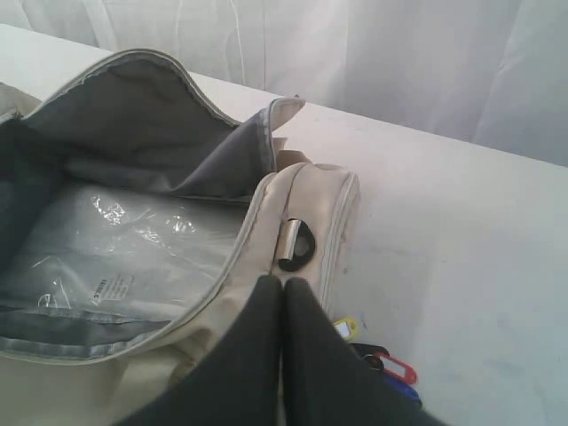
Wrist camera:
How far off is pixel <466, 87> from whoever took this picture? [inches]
27.7

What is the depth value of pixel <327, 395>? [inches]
2.6

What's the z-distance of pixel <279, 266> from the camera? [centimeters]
36.8

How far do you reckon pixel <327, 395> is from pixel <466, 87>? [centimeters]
72.7

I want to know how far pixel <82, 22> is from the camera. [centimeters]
99.3

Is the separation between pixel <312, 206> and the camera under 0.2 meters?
nope

